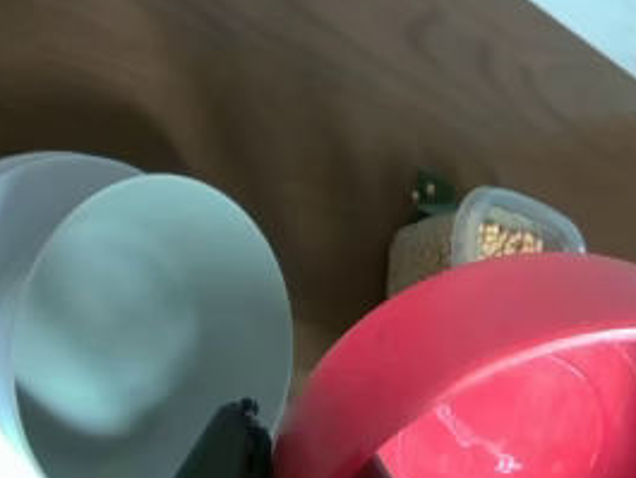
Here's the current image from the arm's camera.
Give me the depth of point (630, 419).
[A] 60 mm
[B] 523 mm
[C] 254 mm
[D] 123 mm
[D]
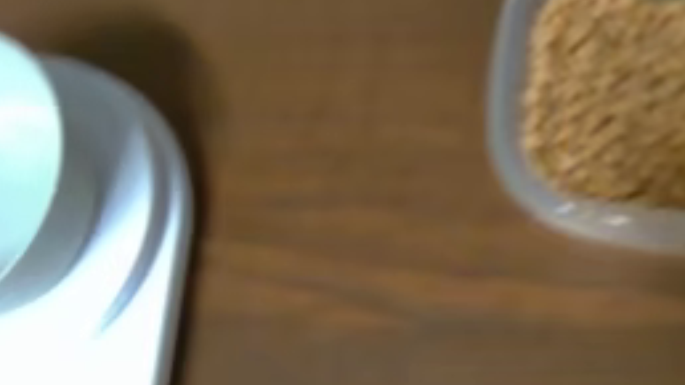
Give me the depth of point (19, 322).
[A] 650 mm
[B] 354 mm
[B]
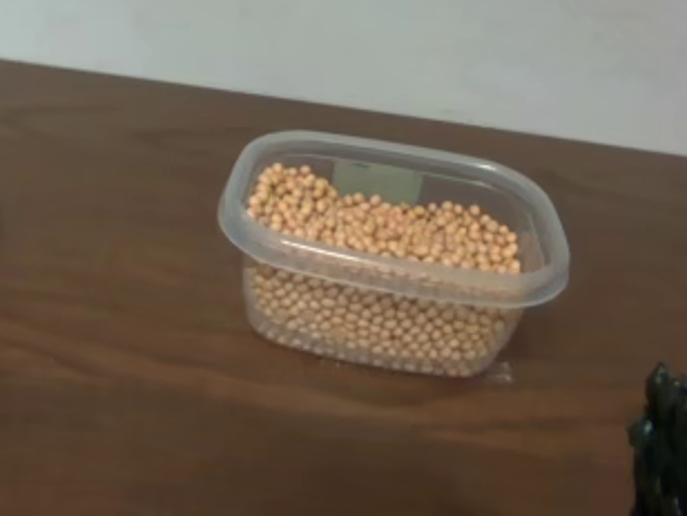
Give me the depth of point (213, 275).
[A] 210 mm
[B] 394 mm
[B]
